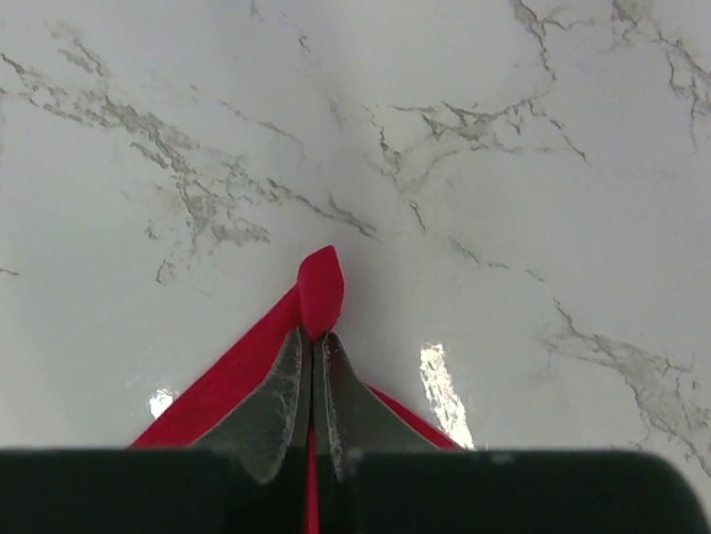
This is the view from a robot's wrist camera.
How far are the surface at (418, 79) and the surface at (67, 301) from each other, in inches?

4.4 inches

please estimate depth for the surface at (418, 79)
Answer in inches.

5.9 inches

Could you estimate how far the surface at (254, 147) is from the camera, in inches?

5.9 inches

